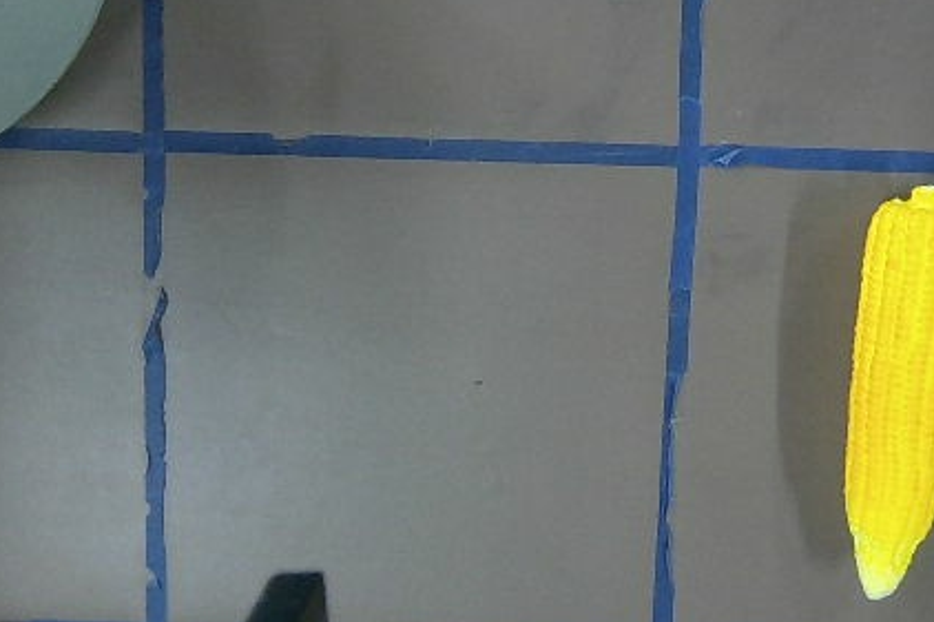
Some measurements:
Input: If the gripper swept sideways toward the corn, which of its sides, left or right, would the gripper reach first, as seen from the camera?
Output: left
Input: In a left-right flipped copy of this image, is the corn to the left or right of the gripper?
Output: left
